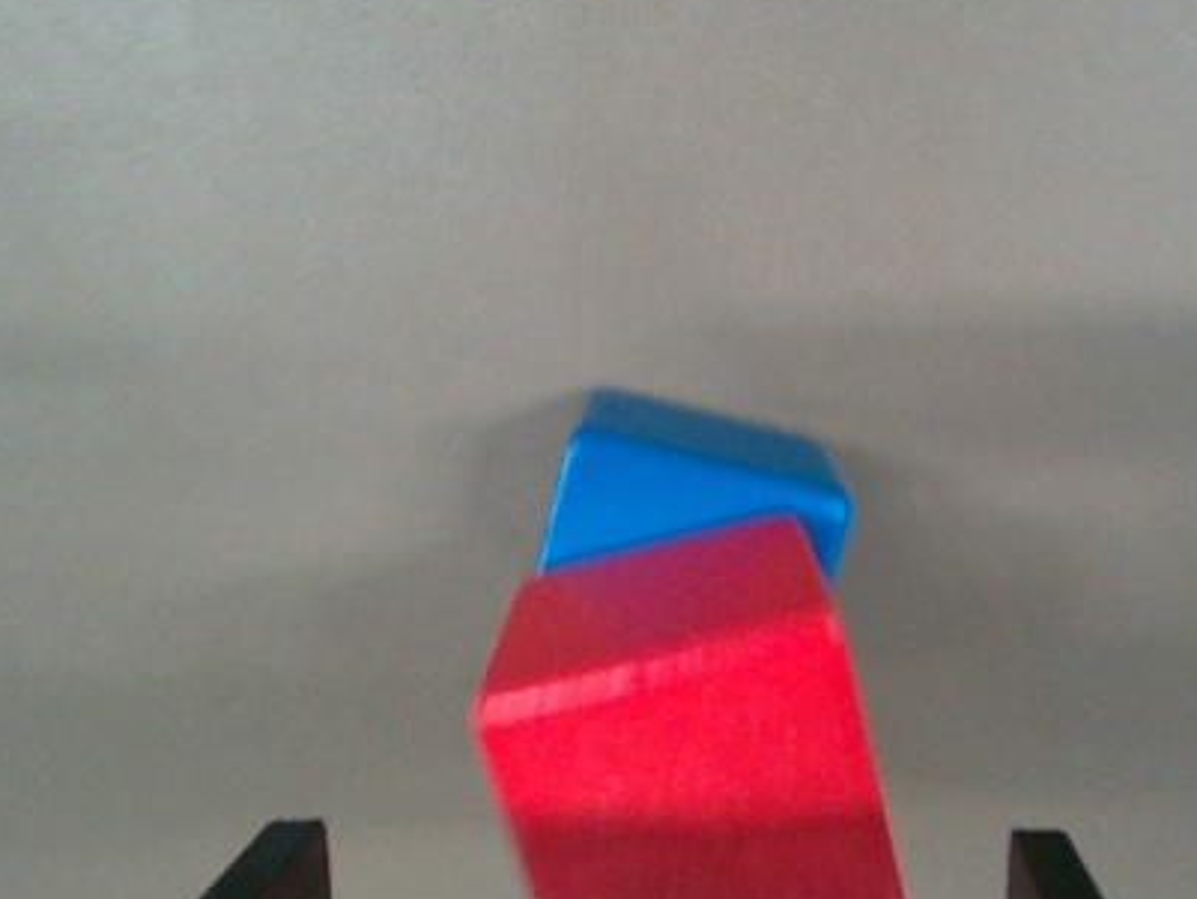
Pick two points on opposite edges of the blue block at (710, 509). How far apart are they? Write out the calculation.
Actual size ≈ 4.9 cm
Edge pixels: (558, 474), (843, 541)
Size in the image = √((843 - 558)² + (541 - 474)²) = 293 px
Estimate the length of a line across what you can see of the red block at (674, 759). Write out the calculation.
Actual size ≈ 4.6 cm
Edge pixels: (498, 803), (860, 713)
Size in the image = √((860 - 498)² + (803 - 713)²) = 373 px
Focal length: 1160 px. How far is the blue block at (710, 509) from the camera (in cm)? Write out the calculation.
Distance = focal length · actual size / size in the image = 1160 · 4.9 / 293 = 19.4 cm
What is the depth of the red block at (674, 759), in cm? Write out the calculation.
Distance = focal length · actual size / size in the image = 1160 · 4.6 / 373 = 14.3 cm
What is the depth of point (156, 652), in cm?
24.1
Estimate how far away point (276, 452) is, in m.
0.234
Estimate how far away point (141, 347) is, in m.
0.229
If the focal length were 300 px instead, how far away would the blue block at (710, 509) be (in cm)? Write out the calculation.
Distance = focal length · actual size / size in the image = 300 · 4.9 / 293 = 5.0 cm
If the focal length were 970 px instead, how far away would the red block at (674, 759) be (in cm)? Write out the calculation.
Distance = focal length · actual size / size in the image = 970 · 4.6 / 373 = 12.0 cm
